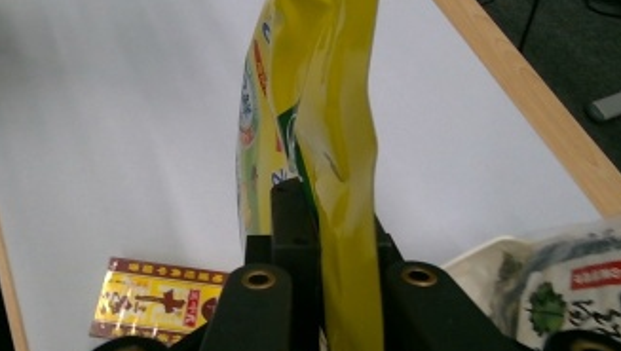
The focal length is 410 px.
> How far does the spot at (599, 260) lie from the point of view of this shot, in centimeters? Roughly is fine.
24
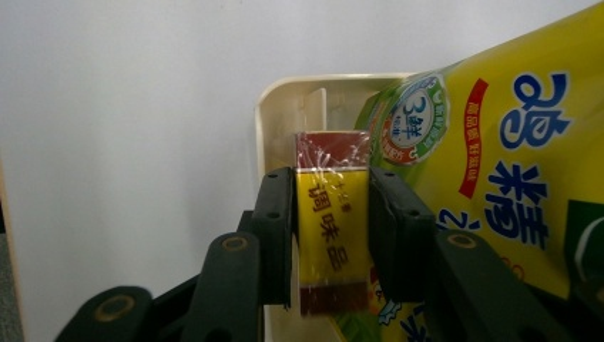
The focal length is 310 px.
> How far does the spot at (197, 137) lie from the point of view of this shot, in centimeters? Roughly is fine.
22
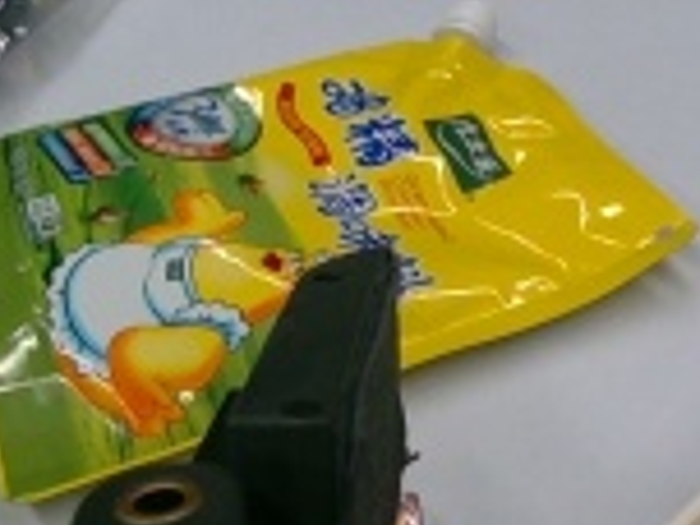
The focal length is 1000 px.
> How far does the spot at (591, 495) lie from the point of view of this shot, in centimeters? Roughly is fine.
25
